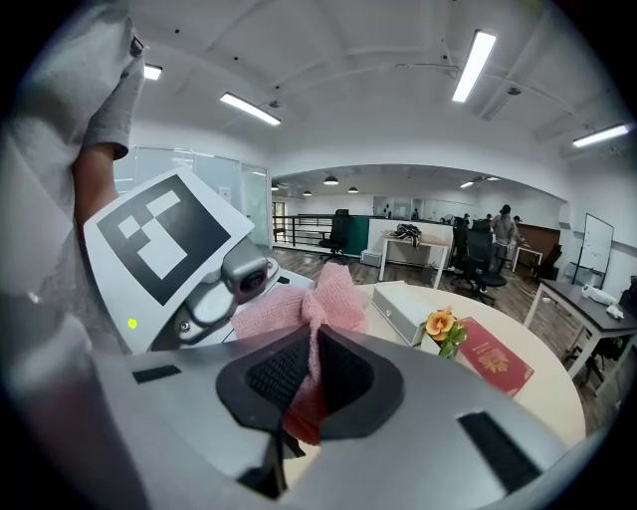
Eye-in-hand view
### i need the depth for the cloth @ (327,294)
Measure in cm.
12.0 centimetres.

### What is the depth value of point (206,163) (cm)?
235.7 centimetres.

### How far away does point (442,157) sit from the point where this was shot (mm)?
2163 millimetres.

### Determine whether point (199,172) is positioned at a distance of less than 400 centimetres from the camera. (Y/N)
Y.

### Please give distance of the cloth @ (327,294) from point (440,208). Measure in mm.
5991 millimetres.

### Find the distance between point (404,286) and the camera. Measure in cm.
53.7 centimetres.

